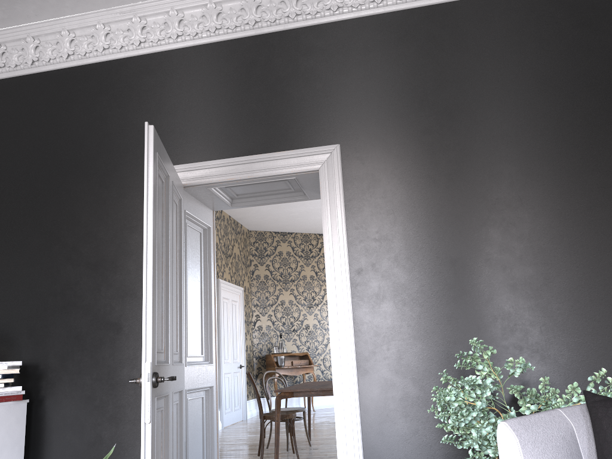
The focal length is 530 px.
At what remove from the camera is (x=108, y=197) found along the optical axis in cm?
407

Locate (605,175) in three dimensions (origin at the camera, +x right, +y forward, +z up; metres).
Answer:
(1.92, 3.39, 0.41)

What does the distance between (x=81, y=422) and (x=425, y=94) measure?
336cm

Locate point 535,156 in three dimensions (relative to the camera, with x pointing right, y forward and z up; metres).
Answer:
(1.52, 3.50, 0.55)

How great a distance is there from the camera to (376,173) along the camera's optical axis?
3.69 meters

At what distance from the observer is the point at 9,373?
3.93 meters

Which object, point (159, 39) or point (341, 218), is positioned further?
point (159, 39)

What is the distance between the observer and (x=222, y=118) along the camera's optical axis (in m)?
4.02

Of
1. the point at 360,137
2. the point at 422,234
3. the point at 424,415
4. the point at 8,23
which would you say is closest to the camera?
the point at 424,415

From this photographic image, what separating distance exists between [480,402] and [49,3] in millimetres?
4243

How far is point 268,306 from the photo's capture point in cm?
1149

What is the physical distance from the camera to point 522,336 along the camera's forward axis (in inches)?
130

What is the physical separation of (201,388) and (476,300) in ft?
6.92

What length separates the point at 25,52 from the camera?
444 cm

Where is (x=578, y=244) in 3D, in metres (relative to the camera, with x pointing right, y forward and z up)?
(1.71, 3.34, -0.03)

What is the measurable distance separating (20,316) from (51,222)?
745 millimetres

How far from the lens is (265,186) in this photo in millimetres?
4200

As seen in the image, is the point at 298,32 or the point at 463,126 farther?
the point at 298,32

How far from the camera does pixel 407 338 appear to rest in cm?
342

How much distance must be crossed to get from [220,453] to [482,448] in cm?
475

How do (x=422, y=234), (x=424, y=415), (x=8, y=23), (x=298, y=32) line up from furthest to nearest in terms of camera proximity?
(x=8, y=23)
(x=298, y=32)
(x=422, y=234)
(x=424, y=415)

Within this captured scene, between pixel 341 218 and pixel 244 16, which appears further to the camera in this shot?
pixel 244 16

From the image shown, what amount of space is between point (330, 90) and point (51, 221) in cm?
238
